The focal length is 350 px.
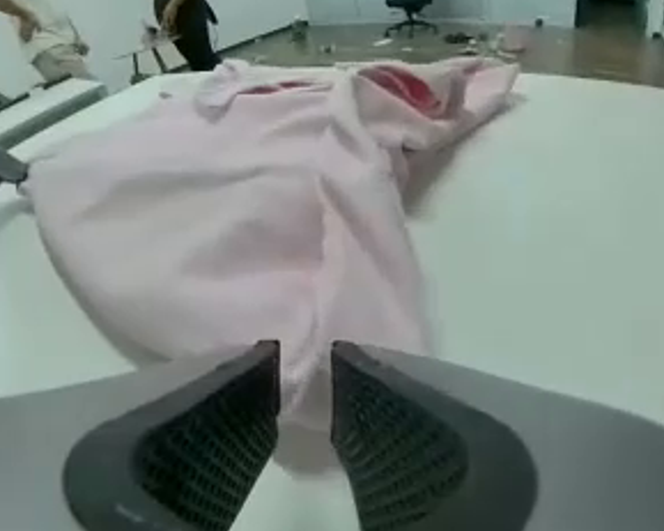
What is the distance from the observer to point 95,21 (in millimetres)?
2980

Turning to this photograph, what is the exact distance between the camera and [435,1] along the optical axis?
392.7 cm

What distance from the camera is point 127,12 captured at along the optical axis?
3.192 metres

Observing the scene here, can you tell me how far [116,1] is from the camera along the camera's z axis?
3021mm

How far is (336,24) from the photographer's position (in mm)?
4072

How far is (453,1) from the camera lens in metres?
3.792
